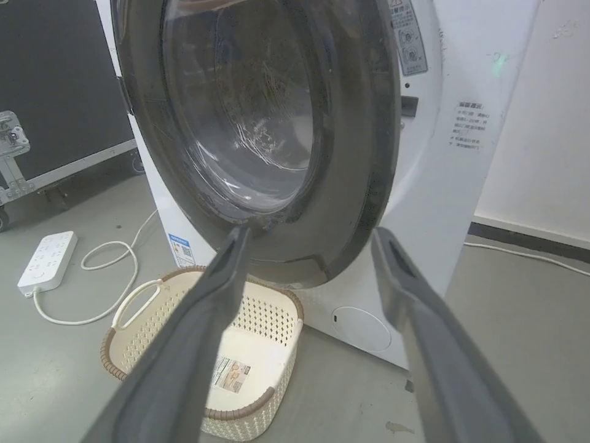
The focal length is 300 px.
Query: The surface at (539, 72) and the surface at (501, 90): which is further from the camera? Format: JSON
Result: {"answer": "surface at (539, 72)"}
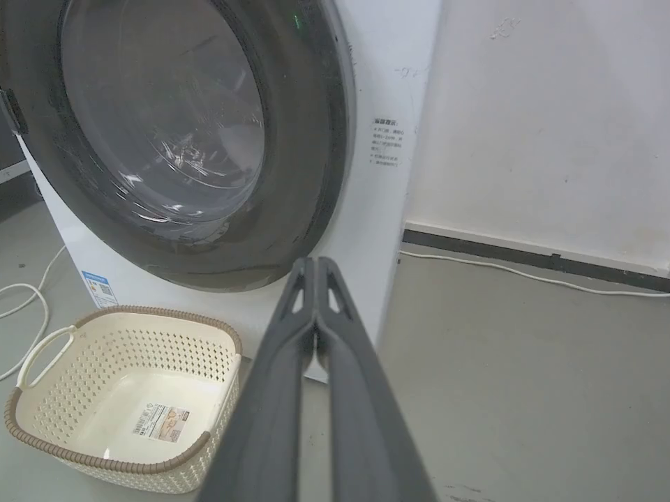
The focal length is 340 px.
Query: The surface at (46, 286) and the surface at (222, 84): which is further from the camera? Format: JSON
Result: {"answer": "surface at (46, 286)"}
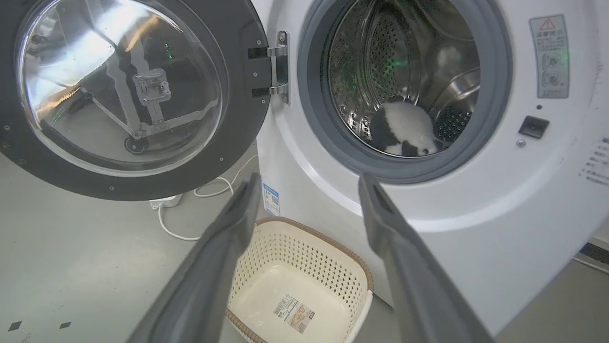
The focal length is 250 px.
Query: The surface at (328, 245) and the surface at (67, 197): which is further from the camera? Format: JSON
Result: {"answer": "surface at (67, 197)"}
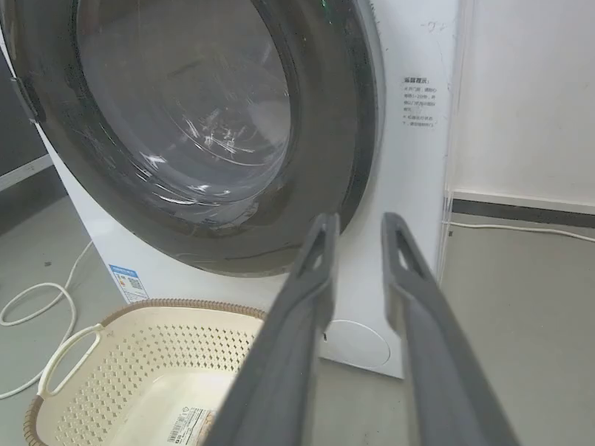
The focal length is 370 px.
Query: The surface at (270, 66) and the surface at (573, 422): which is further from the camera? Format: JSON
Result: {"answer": "surface at (573, 422)"}
